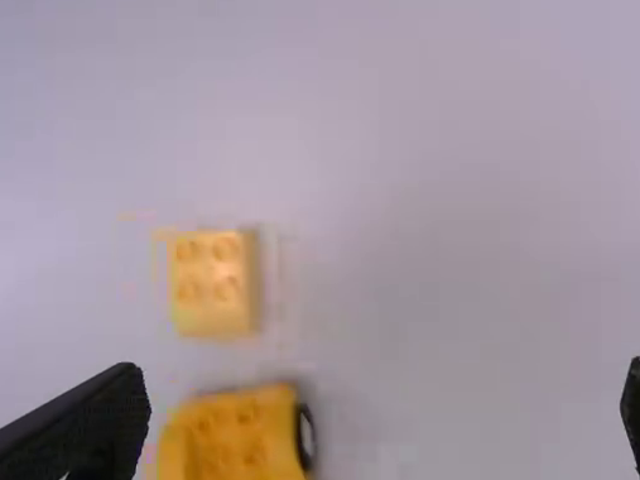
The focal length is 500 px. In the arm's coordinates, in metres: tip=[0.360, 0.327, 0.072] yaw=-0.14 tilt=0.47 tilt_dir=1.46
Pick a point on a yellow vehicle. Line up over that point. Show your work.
Yellow vehicle: pixel (237, 451)
Spot straight below the gripper: (388, 298)
Error right in the image ≈ -0.055 m
Error up in the image ≈ -0.052 m
Image right, in the arm's axes = (cos(yaw), sin(yaw)) = (cos(-0.14), sin(-0.14)) = (0.990, -0.140)
Image up, in the arm's axes = (-sin(yaw), cos(yaw)) = (0.140, 0.990)
Move = error right × image right + error up × image up = -0.055 × (0.990, -0.140) + (-0.052) × (0.140, 0.990) = (-0.062, -0.044) m
Goal = tip + move = (0.360, 0.327) + (-0.062, -0.044) = (0.298, 0.283) m
Distance to move = √((-0.062)² + (-0.044)²) = 0.076 m
Lined up to begin with (within 0.02 m)? 0.076 ≥ 0.02, so no
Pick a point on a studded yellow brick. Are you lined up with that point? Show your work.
Studded yellow brick: pixel (216, 283)
Spot straight below the gripper: (388, 298)
Error right in the image ≈ -0.063 m
Error up in the image ≈ 0.009 m
Image right, in the arm's axes = (cos(yaw), sin(yaw)) = (cos(-0.14), sin(-0.14)) = (0.990, -0.140)
Image up, in the arm's axes = (-sin(yaw), cos(yaw)) = (0.140, 0.990)
Move = error right × image right + error up × image up = -0.063 × (0.990, -0.140) + 0.009 × (0.140, 0.990) = (-0.061, 0.018) m
Goal = tip + move = (0.360, 0.327) + (-0.061, 0.018) = (0.299, 0.345) m
Distance to move = √((-0.061)² + 0.018²) = 0.064 m
Lined up (within 0.02 m)? 0.064 ≥ 0.02, so no
